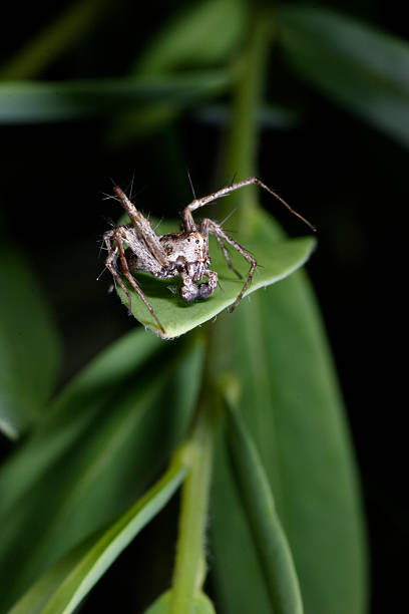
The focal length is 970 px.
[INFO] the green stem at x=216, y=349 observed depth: 6.6 cm.
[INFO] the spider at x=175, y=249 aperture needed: 1.4 cm.
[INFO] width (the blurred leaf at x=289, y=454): 1.0 cm.
